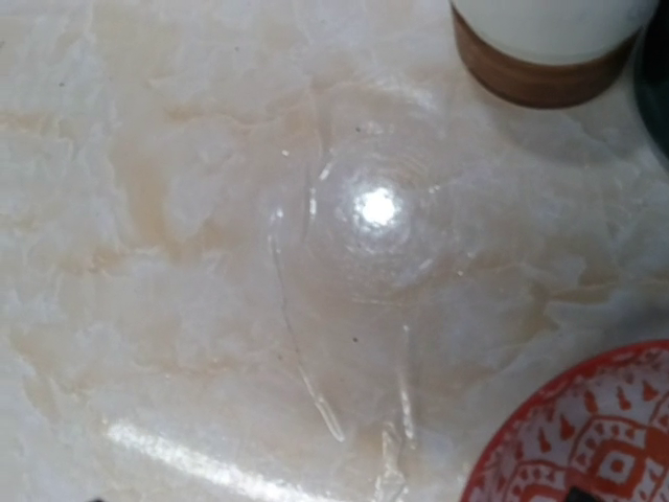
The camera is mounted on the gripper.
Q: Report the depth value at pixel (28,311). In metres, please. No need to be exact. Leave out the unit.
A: 0.23
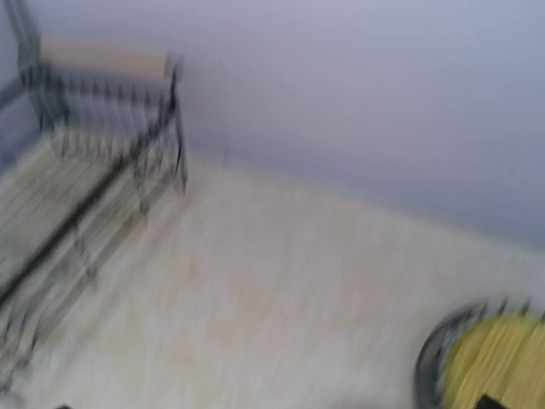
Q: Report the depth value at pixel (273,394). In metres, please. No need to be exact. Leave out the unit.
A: 0.45
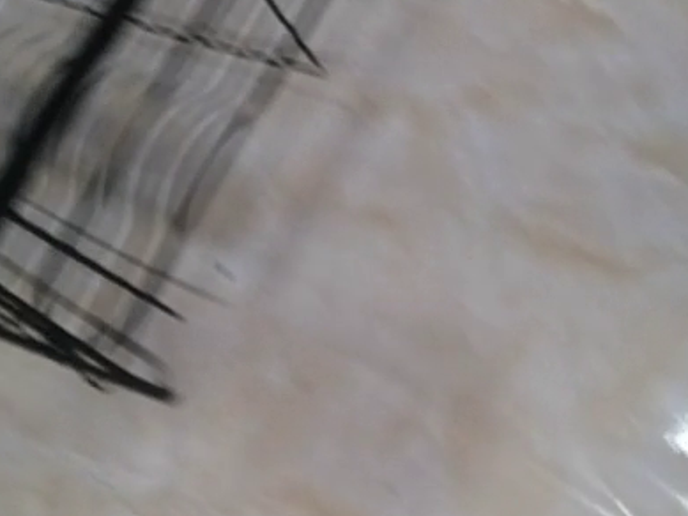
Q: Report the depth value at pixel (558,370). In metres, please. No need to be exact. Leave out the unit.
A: 0.34
